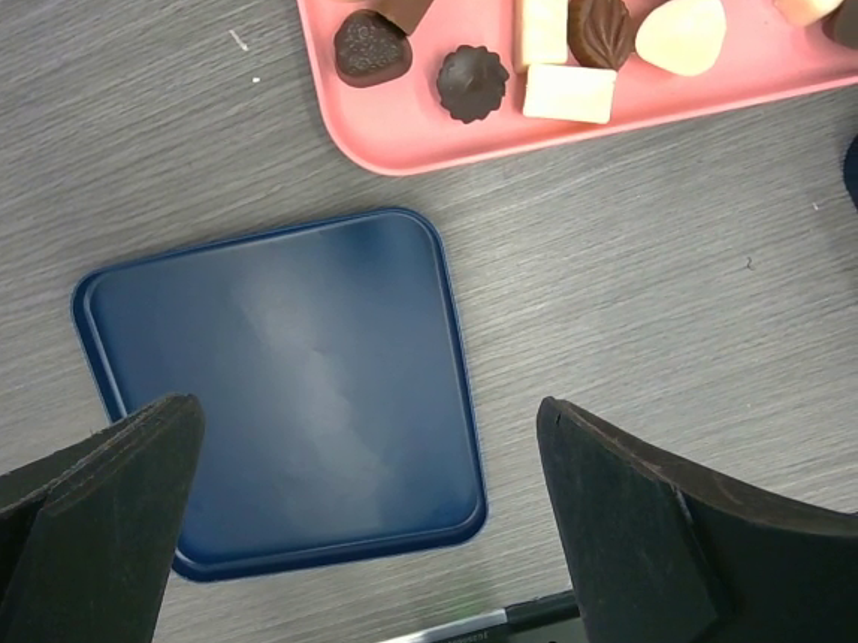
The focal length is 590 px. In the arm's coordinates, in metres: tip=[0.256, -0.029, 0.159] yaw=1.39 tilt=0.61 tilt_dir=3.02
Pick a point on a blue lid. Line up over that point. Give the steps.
Blue lid: at (283, 376)
Where the gripper would land: (383, 293)
Offset right in the image ~ -0.052 m
Offset up in the image ~ -0.045 m
Image right, in the arm's axes = (cos(yaw), sin(yaw)) = (cos(1.39), sin(1.39)) = (0.180, 0.984)
Image up, in the arm's axes = (-sin(yaw), cos(yaw)) = (-0.984, 0.180)
Move = offset right * image right + offset up * image up = -0.052 * (0.180, 0.984) + (-0.045) * (-0.984, 0.180) = (0.035, -0.059) m
Target = tip + move = (0.256, -0.029) + (0.035, -0.059) = (0.291, -0.088) m
Distance to move = sqrt(0.035**2 + (-0.059)**2) = 0.069 m
Already lined up (within 0.02 m)? 0.069 >= 0.02, so no
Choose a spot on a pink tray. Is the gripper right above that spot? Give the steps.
Pink tray: at (410, 135)
Where the gripper would land: (383, 293)
Offset right in the image ~ 0.012 m
Offset up in the image ~ 0.073 m
Image right, in the arm's axes = (cos(yaw), sin(yaw)) = (cos(1.39), sin(1.39)) = (0.180, 0.984)
Image up, in the arm's axes = (-sin(yaw), cos(yaw)) = (-0.984, 0.180)
Move = offset right * image right + offset up * image up = 0.012 * (0.180, 0.984) + 0.073 * (-0.984, 0.180) = (-0.070, 0.025) m
Target = tip + move = (0.256, -0.029) + (-0.070, 0.025) = (0.186, -0.004) m
Distance to move = sqrt((-0.070)**2 + 0.025**2) = 0.074 m
Lined up (within 0.02 m)? 0.074 >= 0.02, so no
